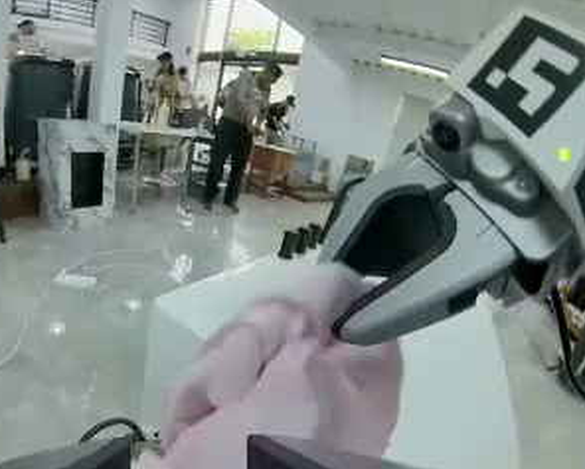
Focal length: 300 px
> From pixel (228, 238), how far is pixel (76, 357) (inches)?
70.9
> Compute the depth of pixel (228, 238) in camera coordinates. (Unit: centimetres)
259.1
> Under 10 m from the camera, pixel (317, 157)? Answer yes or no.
Yes.
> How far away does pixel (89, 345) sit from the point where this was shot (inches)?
37.3
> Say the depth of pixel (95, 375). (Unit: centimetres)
83.4
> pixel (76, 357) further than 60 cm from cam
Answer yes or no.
Yes.
